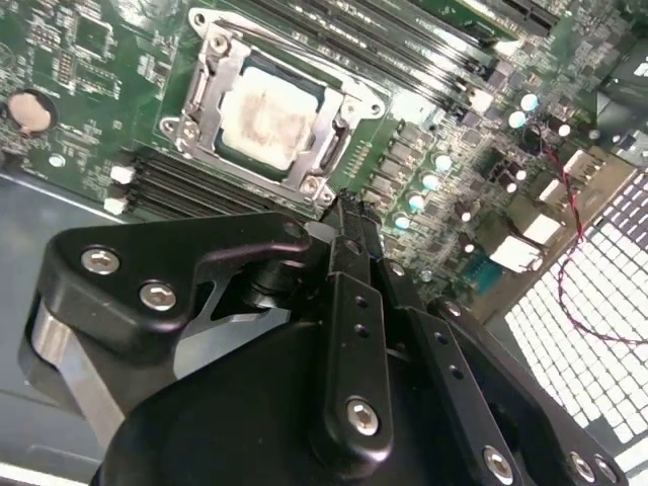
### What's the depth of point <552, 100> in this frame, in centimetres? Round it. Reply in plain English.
From the viewpoint of this photo, point <552, 100> is 20cm away.

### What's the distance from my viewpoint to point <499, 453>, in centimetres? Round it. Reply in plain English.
Relative to the camera, point <499, 453> sits at a depth of 7cm.

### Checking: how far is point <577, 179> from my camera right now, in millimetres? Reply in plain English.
Point <577, 179> lies at roughly 207mm from the camera.

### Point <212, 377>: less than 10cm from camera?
yes

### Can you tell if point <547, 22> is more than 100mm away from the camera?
yes

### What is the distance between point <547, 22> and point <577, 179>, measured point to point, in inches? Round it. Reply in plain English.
The actual distance between point <547, 22> and point <577, 179> is close to 3in.

